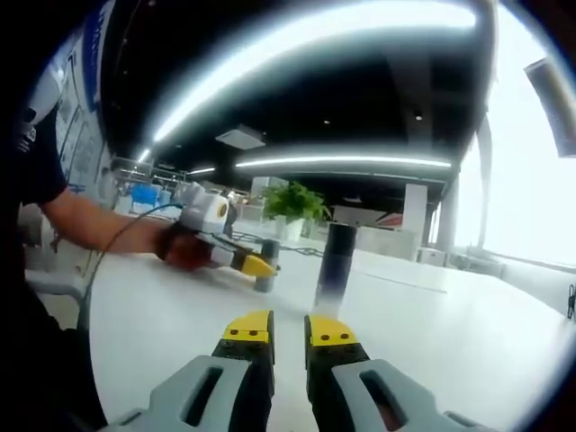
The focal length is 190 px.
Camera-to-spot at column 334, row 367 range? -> About 5.5 centimeters
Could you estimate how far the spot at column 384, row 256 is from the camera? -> About 97.9 centimeters
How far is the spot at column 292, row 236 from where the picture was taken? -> About 103.2 centimeters
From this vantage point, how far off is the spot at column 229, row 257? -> About 25.1 centimeters
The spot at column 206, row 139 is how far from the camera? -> About 393.2 centimeters
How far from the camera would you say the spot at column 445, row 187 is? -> About 358.0 centimeters
